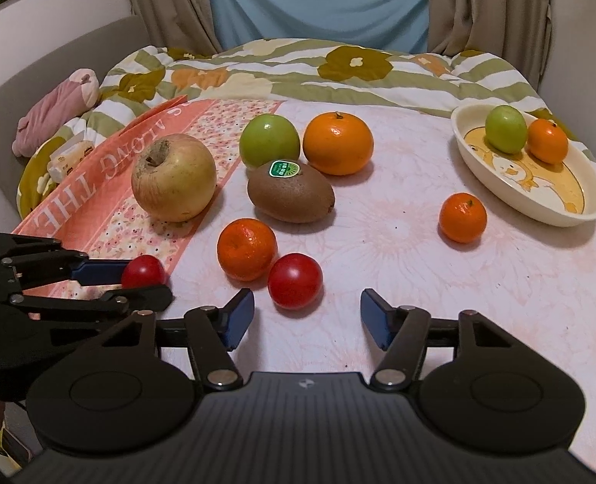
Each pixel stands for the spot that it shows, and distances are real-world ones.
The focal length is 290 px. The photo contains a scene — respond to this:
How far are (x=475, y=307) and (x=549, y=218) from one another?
108mm

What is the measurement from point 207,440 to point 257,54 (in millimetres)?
1299

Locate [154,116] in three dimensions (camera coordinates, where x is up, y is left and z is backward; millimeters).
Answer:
(172, 202, -337)

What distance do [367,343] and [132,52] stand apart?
5.351 feet

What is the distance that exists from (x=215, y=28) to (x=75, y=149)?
3.724ft

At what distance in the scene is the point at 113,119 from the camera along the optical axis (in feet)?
2.381

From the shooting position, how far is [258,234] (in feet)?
0.561

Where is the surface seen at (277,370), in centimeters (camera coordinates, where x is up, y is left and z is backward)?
(-7.2, 1.2, -14.8)

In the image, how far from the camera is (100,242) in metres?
0.222

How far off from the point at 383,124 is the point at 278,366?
0.271 meters

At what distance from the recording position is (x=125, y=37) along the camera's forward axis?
0.967 meters

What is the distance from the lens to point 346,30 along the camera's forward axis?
1.147 m

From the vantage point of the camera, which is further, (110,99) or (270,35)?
(270,35)

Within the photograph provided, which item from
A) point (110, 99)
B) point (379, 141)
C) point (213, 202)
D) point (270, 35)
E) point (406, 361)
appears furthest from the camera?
point (270, 35)

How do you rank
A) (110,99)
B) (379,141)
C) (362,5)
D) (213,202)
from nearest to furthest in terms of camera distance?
(213,202) < (379,141) < (110,99) < (362,5)

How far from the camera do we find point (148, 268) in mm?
171

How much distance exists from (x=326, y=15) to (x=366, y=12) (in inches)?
8.05

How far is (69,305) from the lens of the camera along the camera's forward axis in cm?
10.2

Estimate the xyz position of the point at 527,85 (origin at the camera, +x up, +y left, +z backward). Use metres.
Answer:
(0.564, -0.846, -0.672)

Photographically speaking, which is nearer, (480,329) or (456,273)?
(480,329)

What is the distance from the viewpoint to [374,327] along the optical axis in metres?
0.114

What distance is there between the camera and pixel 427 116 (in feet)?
0.999

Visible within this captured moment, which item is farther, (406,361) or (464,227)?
(464,227)
